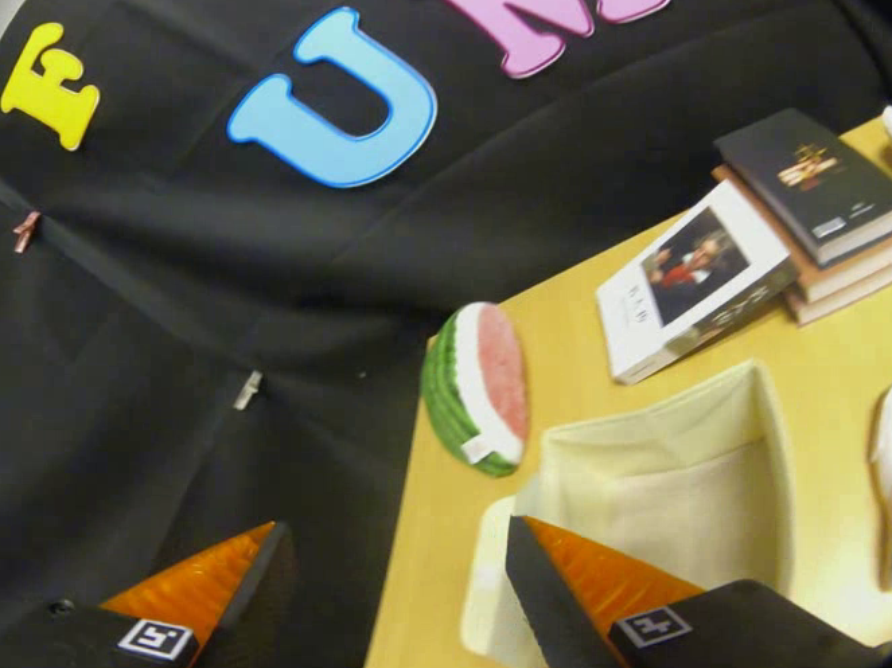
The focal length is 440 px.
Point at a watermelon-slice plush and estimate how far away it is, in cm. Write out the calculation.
Position in the image: (474, 364)
Endpoints: (423, 395), (525, 386)
Apparent size = sqrt((525 - 423)**2 + (395 - 386)**2) = 102 px
Actual size ~ 14.8 cm
Distance = focal length * actual size / apparent size = 440 * 14.8 / 102 = 63.8 cm
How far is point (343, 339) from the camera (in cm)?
101.5
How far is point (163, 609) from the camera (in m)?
0.077
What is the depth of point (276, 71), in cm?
55.6
